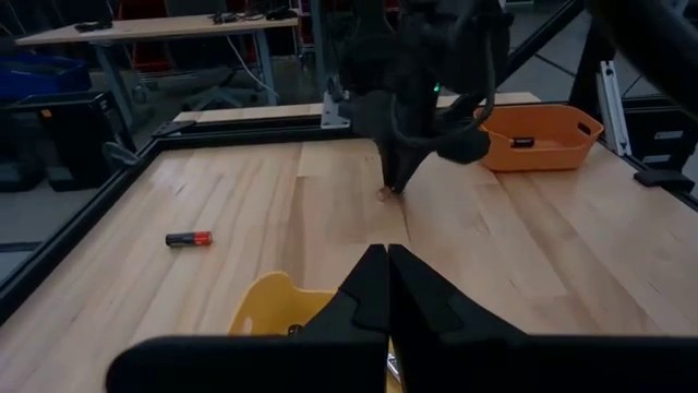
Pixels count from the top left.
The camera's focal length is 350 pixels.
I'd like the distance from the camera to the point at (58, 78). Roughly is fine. 255 cm.
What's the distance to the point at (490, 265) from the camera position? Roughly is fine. 35 cm.
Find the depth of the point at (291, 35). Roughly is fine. 344 cm.
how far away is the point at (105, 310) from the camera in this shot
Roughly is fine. 33 cm.
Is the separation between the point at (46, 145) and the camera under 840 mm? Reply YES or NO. NO.
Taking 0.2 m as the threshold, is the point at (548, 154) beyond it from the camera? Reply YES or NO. YES.
